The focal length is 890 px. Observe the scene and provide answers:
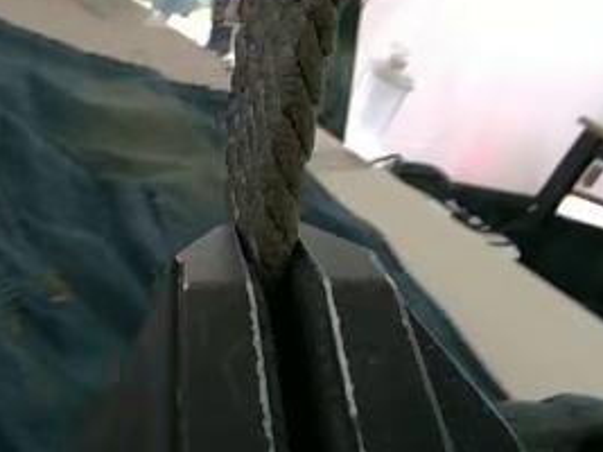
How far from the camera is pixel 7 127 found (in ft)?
1.195

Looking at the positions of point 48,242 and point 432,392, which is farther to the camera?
point 48,242

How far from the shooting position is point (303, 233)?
0.285 ft

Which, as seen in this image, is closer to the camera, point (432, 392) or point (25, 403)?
point (432, 392)

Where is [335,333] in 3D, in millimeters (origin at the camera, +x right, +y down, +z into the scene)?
(2, 8, 72)

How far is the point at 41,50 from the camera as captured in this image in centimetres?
51.8

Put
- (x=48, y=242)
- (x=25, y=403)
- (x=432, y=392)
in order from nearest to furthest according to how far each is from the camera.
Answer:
1. (x=432, y=392)
2. (x=25, y=403)
3. (x=48, y=242)

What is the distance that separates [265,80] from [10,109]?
32.3 centimetres

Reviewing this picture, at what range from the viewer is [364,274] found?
0.080 metres

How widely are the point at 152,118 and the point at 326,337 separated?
0.444 metres

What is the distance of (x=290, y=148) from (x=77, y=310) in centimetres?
22.4

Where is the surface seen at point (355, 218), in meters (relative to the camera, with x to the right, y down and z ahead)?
(0.031, -0.005, 0.538)

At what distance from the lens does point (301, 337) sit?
75 millimetres

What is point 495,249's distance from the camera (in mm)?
696

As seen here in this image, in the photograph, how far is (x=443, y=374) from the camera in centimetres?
7.3

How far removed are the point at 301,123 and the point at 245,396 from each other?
29mm

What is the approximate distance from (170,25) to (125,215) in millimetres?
444

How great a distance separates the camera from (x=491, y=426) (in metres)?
0.070

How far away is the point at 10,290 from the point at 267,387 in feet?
0.764

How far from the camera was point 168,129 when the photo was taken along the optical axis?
19.77 inches

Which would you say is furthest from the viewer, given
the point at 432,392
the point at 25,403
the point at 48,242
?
the point at 48,242

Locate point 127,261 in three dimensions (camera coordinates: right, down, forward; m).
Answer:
(-0.067, 0.014, 0.337)
